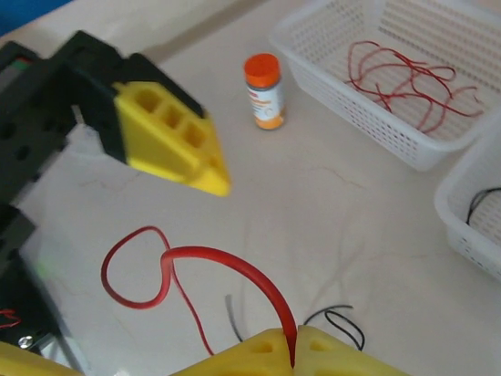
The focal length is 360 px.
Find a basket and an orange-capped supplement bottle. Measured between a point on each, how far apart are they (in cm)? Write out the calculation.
Basket: pixel (498, 57), depth ≈ 53.1 cm
Orange-capped supplement bottle: pixel (263, 66), depth ≈ 50.0 cm
Gap in the image plane ≈ 35.1 cm
Depth gap = 53.1 - 50.0 = 3.1 cm
Total distance = √(gap in the image plane² + depth gap²) = √(35.1² + 3.1²) = 35.2 cm
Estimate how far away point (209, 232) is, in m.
0.505
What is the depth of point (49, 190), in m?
0.566
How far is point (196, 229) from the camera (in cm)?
50.9
